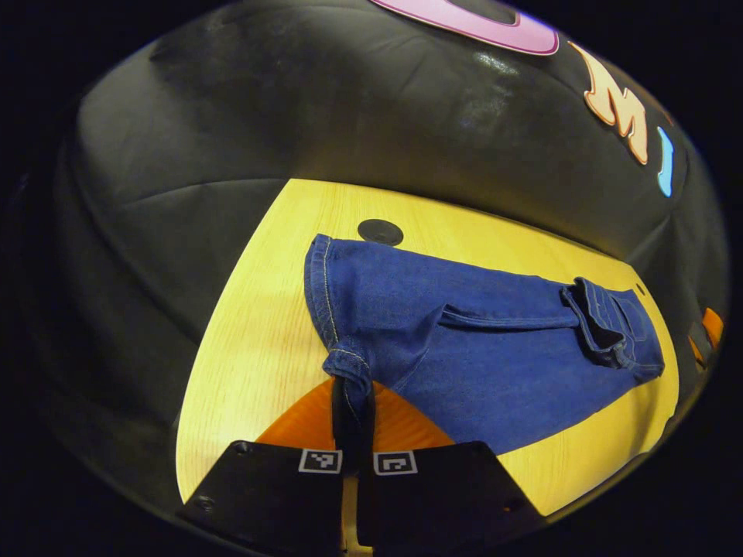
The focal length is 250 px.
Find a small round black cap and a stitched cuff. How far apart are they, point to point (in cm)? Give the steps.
Small round black cap: pixel (381, 231), depth: about 28.8 cm
Stitched cuff: pixel (349, 363), depth: about 13.7 cm
Gap in the image plane: about 12.6 cm
Depth gap = 28.8 - 13.7 = 15.1 cm
Total distance = sqrt(gap in the image plane^2 + depth gap^2) = sqrt(12.6^2 + 15.1^2) = 19.7 cm
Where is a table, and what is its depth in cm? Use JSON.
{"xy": [252, 363], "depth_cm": 15.2}
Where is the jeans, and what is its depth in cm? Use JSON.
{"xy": [484, 348], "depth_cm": 18.0}
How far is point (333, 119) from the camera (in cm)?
25.0
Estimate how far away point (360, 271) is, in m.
0.215
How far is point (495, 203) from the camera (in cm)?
36.5
